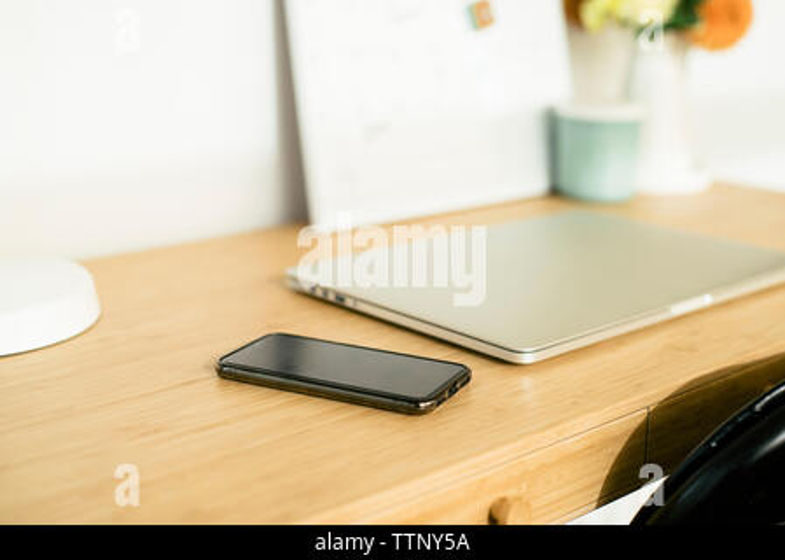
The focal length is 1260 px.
farther from camera (the white vase located at (665, 119) vs the black smartphone): The white vase
closer one (the mint green mug, the drawer front located at (541, 482)): The drawer front
the white vase located at (665, 119) major axis length: 0.152 metres
the mint green mug width (real): 0.088 metres
length (the black smartphone): 0.150 metres
